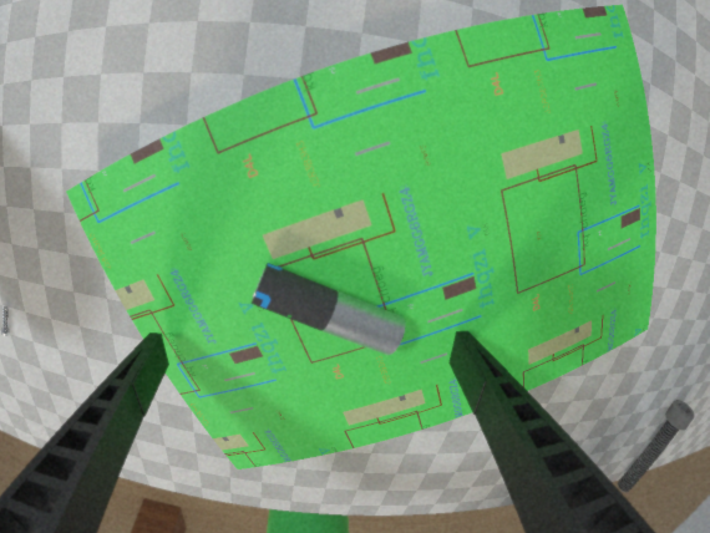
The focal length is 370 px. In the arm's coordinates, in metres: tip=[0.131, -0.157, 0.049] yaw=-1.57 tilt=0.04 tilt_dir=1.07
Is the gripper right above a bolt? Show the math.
Bolt: at (5, 328)
Where the gripper would land: (309, 343)
Offset right in the picture ~ -0.170 m
Offset up in the picture ~ -0.015 m (measured in the arm's xy plane; from this camera angle, the point appears above the landing spot)
Picture right, in the arm's axes = (cos(yaw), sin(yaw)) = (cos(-1.57), sin(-1.57)) = (0.001, -1.000)
Picture up, in the arm's axes = (-sin(yaw), cos(yaw)) = (1.000, 0.001)
Move = offset right * picture right + offset up * picture up = -0.170 * (0.001, -1.000) + (-0.015) * (1.000, 0.001) = (-0.015, 0.170) m
Target = tip + move = (0.131, -0.157) + (-0.015, 0.170) = (0.116, 0.013) m
Distance to move = sqrt((-0.015)**2 + 0.170**2) = 0.171 m
Lined up (within 0.02 m)? 0.171 >= 0.02, so no
